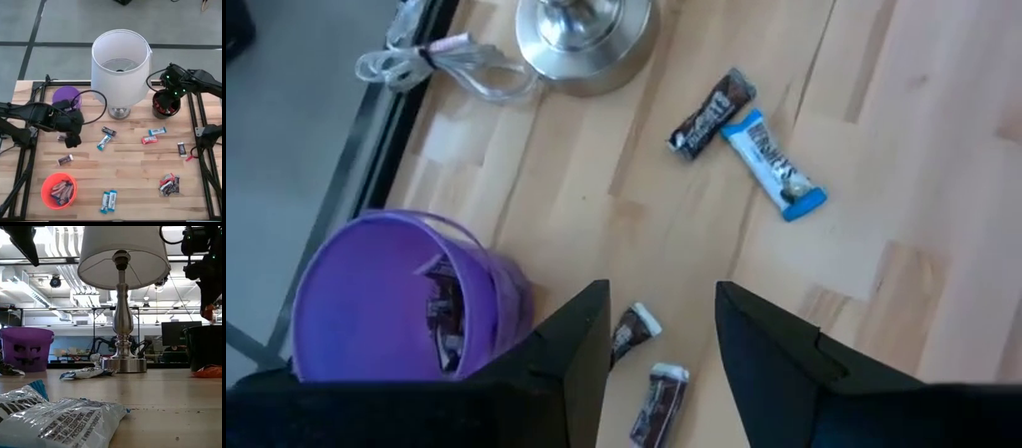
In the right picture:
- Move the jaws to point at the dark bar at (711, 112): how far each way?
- 5.7 cm to the right; 3.2 cm up.
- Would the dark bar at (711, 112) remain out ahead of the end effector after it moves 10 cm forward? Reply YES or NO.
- YES.
